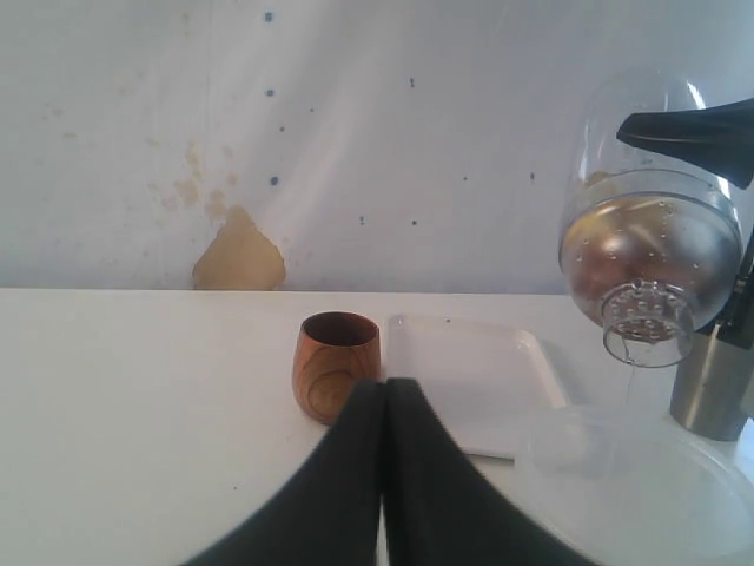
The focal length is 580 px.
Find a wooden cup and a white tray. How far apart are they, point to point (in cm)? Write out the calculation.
Wooden cup: at (318, 388), depth ~ 40.0 cm
White tray: at (485, 376), depth ~ 49.8 cm
Difference in the image plane ~ 13.4 cm
Depth difference = 49.8 - 40.0 = 9.8 cm
Distance = sqrt(difference in the image plane**2 + depth difference**2) = sqrt(13.4**2 + 9.8**2) = 16.6 cm
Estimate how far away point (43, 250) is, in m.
0.589
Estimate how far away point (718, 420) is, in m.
0.438
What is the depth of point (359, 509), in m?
0.071
